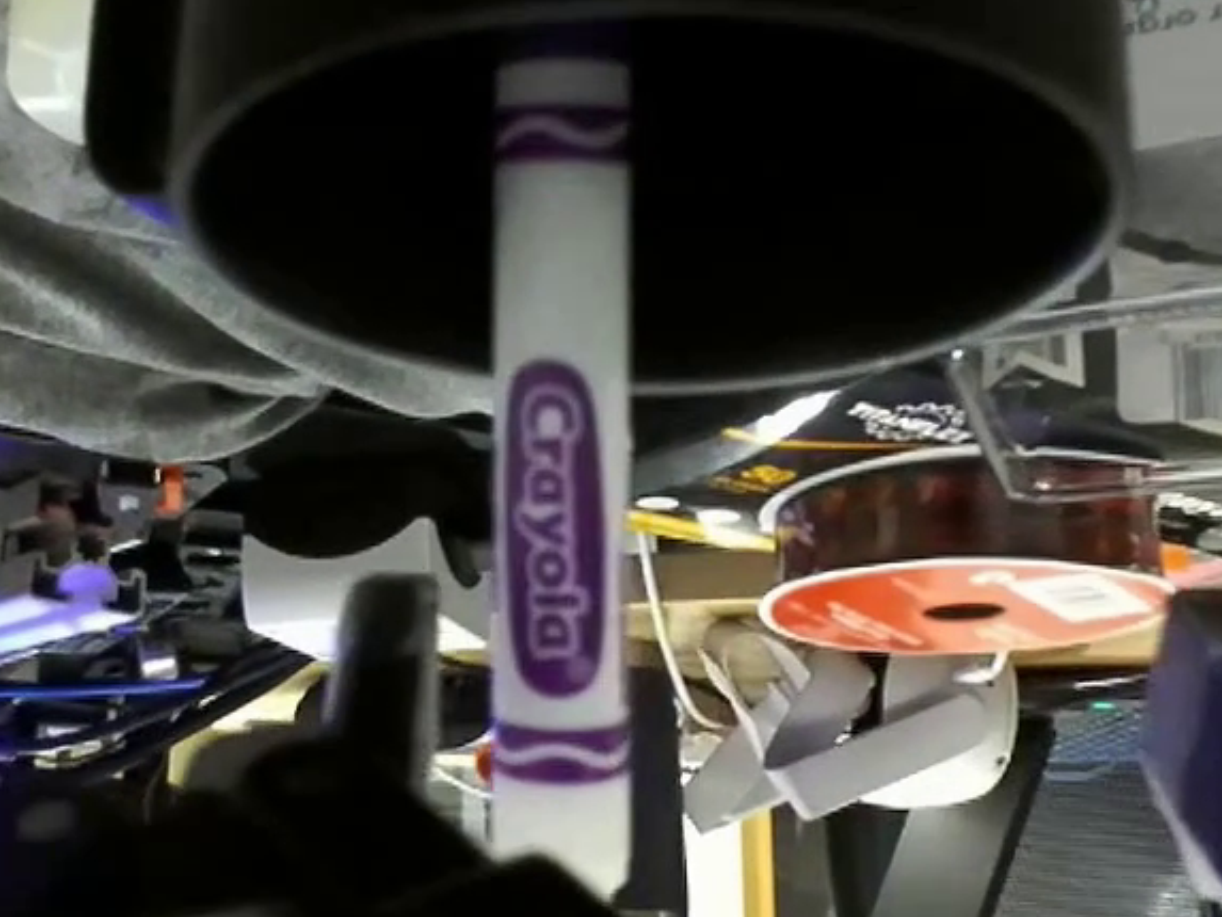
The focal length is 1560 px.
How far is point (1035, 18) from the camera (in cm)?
10.5
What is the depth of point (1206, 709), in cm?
15.5
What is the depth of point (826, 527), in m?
0.376
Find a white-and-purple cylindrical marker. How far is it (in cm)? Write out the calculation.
Location: (557, 775)
Opposite edges: (497, 466), (627, 467)
Size in the image = sqrt((627 - 497)**2 + (467 - 466)**2) = 130 px
Physical size ~ 1.3 cm
Depth = focal length * physical size / size in the image = 1560 * 1.3 / 130 = 15.6 cm
